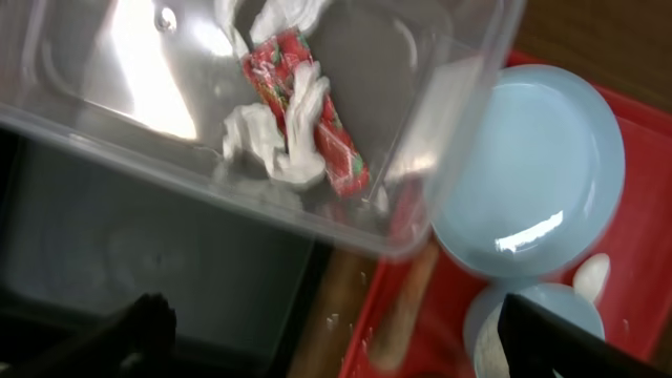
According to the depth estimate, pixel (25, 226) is 0.272 m from the camera.
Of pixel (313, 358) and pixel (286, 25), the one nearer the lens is pixel (286, 25).
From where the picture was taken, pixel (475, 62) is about 0.198 m away.
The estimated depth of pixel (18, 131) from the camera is 0.260 m.
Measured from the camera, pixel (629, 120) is 0.315 m away.
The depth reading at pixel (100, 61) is 0.257 m.
